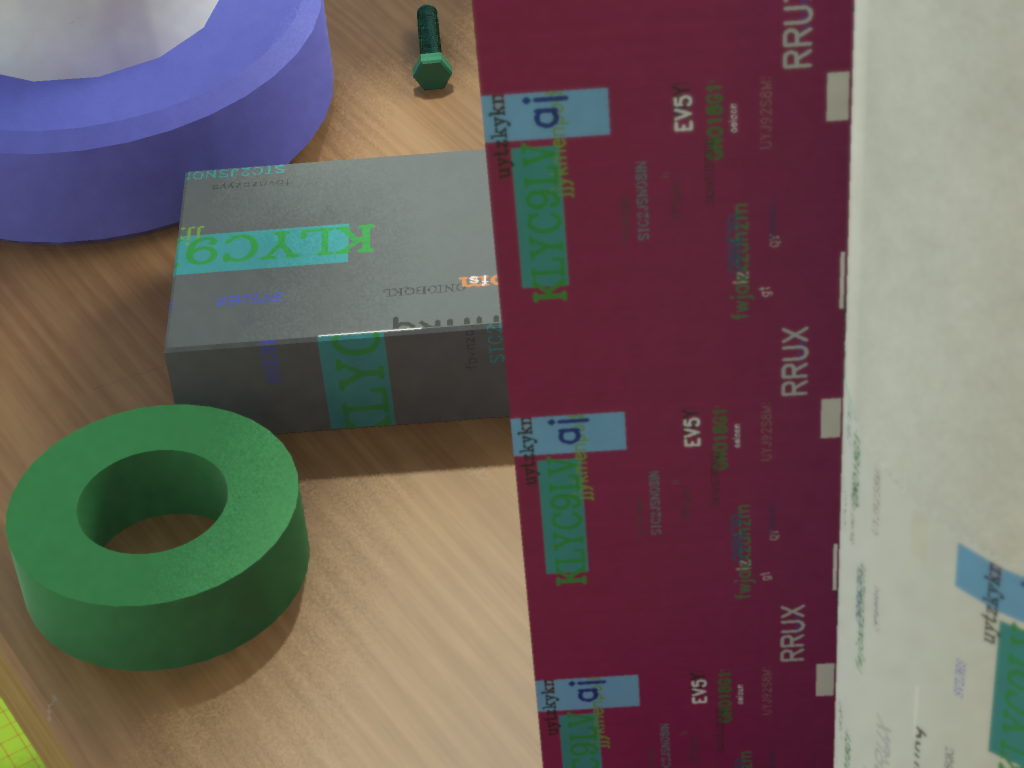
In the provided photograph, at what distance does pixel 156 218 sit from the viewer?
60.4 centimetres

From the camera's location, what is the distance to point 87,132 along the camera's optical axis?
58.6cm

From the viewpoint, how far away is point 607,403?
1.234 feet

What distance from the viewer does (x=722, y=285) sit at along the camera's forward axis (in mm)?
361

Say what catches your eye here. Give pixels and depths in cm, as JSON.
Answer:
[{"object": "bolt", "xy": [431, 55], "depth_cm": 64.8}]

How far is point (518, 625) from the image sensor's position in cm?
49.7

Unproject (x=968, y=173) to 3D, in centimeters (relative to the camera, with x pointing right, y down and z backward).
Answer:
(4.9, -2.2, -25.7)

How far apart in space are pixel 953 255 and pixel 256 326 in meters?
0.289

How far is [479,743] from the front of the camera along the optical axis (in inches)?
18.63

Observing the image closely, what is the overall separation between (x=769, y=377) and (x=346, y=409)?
0.612ft

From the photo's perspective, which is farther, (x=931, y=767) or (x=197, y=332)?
(x=197, y=332)

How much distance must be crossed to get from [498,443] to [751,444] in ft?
0.537

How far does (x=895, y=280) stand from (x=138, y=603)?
243 millimetres

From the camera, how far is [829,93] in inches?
13.36

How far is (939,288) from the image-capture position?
0.887ft

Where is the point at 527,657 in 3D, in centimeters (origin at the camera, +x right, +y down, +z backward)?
(0.3, 5.6, -49.0)

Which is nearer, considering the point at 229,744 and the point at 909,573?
the point at 909,573

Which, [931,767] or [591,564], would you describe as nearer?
[931,767]
